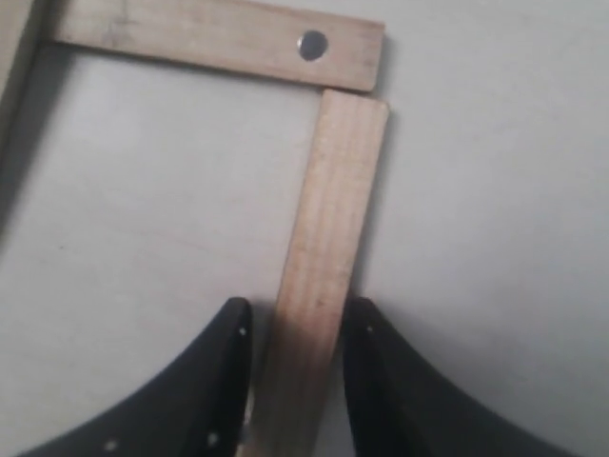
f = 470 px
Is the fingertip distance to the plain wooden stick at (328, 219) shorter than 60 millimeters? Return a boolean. True
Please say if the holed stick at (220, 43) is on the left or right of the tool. left
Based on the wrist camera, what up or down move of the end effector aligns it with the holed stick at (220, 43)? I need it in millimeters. up 70
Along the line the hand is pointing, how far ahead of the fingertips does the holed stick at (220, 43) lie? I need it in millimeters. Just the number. 21
